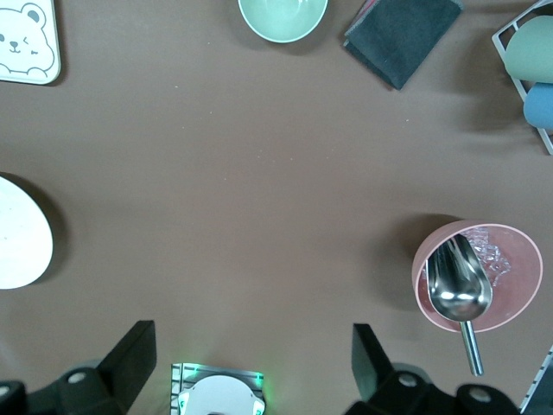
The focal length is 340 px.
Not the pixel distance, the real one: how far is point (256, 89) from point (359, 296)? Just about 42.3 centimetres.
Is the separation between point (390, 88) and the camera under 20 centimetres? Reply YES or NO. NO
Quick check: how far is point (390, 88) from point (511, 220)? Close to 32.5 centimetres.
Estimate depth: point (223, 108). 53.5 centimetres, roughly.
Which is the more distant of point (214, 322) and point (256, 89)? point (214, 322)
Distance of point (11, 181) relative to point (214, 322)? 44.8 centimetres
camera to point (11, 181) distance pls The camera is 58.0 centimetres from point (11, 181).
Along the viewing direction, how far away is point (359, 296)? That's 64.5 centimetres.
